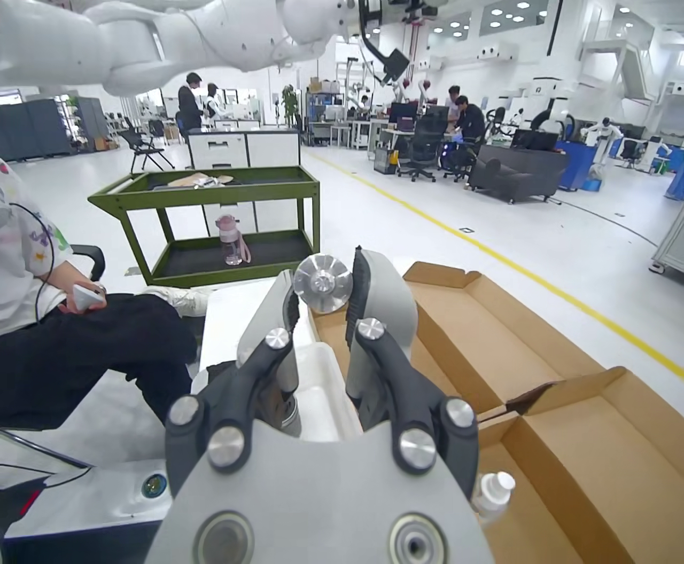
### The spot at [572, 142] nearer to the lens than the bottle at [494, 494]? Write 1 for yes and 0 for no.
0

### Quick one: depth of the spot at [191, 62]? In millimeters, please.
It's 401 mm away.

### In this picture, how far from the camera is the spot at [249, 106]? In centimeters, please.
504.2 cm from the camera.

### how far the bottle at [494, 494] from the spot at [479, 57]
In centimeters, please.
Somewhere around 701.3 cm.

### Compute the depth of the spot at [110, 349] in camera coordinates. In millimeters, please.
Its depth is about 469 mm.

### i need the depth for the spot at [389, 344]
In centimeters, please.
Maybe 8.3 cm.

